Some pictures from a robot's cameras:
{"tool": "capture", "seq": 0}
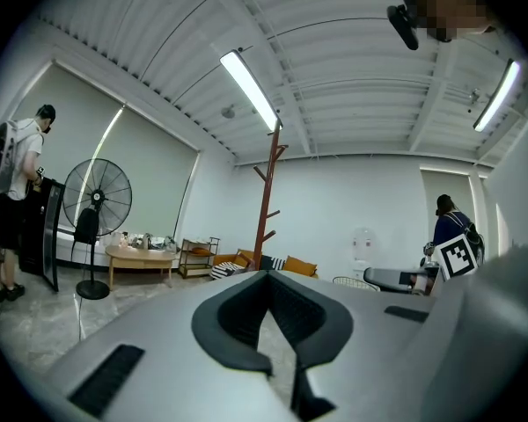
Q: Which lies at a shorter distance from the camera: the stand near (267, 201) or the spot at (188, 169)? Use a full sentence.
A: Between the stand near (267, 201) and the spot at (188, 169), the one more in the foreground is the stand near (267, 201).
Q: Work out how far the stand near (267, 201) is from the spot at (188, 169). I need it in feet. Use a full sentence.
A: From the stand near (267, 201) to the spot at (188, 169) it is 8.4 ft.
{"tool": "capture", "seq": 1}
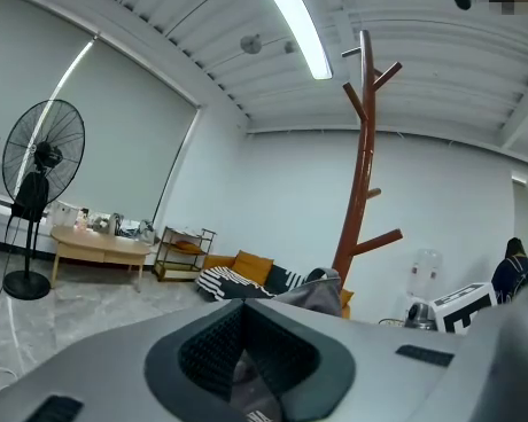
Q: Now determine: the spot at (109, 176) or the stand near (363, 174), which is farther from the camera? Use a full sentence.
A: Of the spot at (109, 176) and the stand near (363, 174), the more remote from the camera is the spot at (109, 176).
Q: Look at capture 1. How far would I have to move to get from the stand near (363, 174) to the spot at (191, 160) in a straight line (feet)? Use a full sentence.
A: Taking depth into account, the stand near (363, 174) and the spot at (191, 160) are 7.6 ft apart.
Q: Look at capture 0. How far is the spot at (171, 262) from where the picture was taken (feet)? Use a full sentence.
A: The scene depth at the spot at (171, 262) is 5.3 ft.
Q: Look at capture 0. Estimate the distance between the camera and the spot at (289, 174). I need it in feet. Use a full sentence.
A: In camera coordinates, the spot at (289, 174) has a depth of 8.6 ft.
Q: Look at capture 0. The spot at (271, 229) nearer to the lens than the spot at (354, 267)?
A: No
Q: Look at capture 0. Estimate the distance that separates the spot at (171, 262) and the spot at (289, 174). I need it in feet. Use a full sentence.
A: distance from the spot at (171, 262) to the spot at (289, 174) is roughly 8.4 ft
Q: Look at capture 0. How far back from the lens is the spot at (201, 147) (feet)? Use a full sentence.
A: The distance between the camera and the spot at (201, 147) comes out to 8.0 ft.
